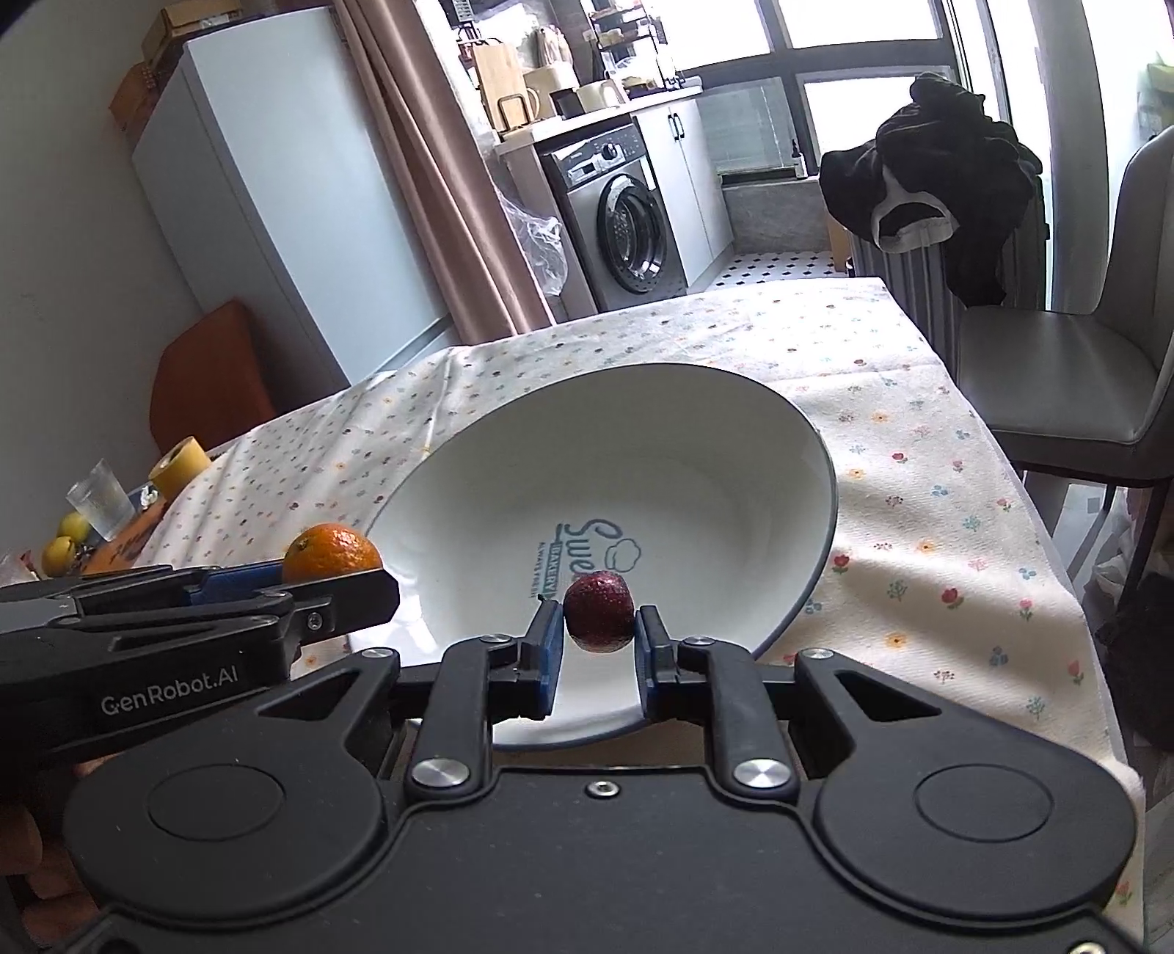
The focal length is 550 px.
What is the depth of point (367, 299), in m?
1.04
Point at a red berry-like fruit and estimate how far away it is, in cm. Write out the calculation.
Position in the image: (596, 604)
Opposite edges: (589, 574), (610, 652)
Size in pixels = √((610 − 589)² + (652 − 574)²) = 81 px
Real size ≈ 2.1 cm
Distance from the camera = focal length × real size ÷ size in pixels = 550 × 2.1 ÷ 81 = 14.3 cm
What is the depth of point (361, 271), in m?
1.01
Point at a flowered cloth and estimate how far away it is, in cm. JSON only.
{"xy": [943, 588], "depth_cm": 16.6}
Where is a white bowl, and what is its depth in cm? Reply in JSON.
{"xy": [687, 478], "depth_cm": 25.3}
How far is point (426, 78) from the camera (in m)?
0.96
